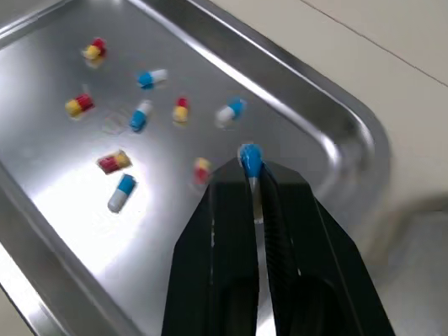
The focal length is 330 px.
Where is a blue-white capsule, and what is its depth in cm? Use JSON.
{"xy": [126, 185], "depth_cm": 20.0}
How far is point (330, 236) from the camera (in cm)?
6.7
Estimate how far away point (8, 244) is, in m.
0.161
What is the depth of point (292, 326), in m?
0.065
